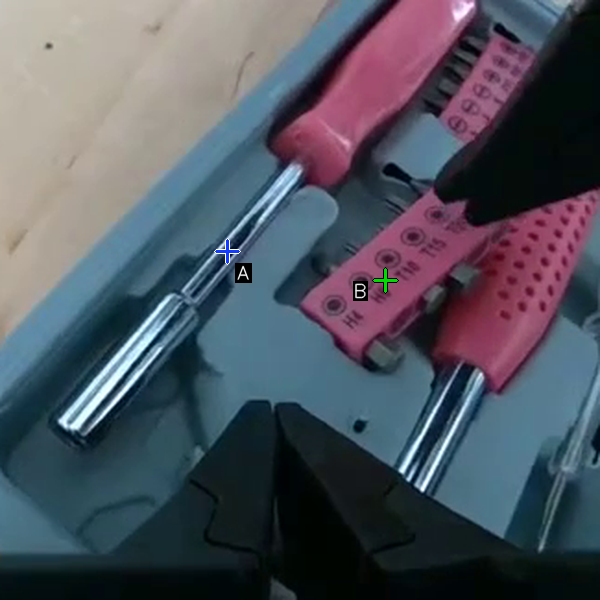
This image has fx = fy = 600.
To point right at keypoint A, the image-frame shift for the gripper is up.
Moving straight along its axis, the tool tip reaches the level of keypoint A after 2.3 centimeters.
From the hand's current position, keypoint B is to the right.
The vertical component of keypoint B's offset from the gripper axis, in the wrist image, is 2.2 centimeters up.
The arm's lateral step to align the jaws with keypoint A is 0.7 centimeters to the left.
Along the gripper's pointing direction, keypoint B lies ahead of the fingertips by 2.6 centimeters.
